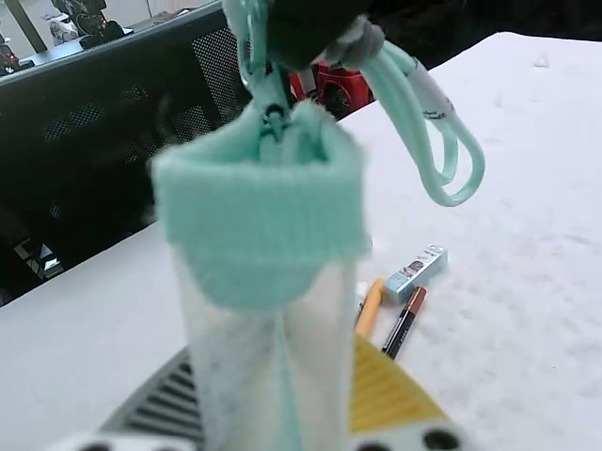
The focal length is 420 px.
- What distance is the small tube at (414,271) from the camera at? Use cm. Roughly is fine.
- Approx. 33 cm
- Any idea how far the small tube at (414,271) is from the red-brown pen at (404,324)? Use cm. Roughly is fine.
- Approx. 5 cm
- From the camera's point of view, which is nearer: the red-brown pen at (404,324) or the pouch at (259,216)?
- The pouch
